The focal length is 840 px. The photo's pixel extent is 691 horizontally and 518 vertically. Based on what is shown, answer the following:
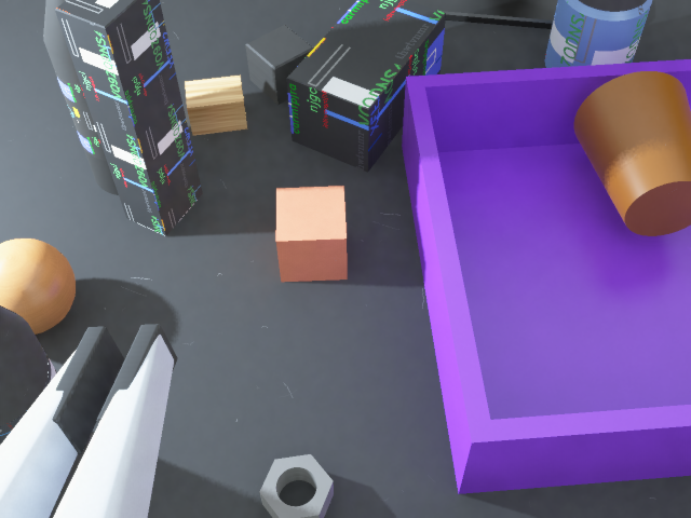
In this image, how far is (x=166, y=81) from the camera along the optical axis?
0.567 m

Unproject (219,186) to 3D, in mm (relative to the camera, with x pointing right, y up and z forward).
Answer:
(-101, 59, 678)

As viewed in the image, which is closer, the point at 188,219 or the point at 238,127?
the point at 188,219

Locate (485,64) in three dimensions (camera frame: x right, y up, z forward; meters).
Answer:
(0.126, 0.176, 0.762)

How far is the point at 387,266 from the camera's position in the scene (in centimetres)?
62.8

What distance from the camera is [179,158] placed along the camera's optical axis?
62.0cm

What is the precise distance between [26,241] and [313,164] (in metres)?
0.234

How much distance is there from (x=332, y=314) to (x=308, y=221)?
0.069m

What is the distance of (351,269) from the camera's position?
627mm

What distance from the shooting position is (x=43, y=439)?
0.274m

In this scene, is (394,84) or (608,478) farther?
(394,84)

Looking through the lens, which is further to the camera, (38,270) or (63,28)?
(38,270)

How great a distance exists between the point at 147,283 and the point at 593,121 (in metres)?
0.352

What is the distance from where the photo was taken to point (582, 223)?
646 mm

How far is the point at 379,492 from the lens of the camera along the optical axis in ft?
1.719

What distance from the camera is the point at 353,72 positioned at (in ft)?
2.140

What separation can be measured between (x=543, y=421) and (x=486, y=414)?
0.032m
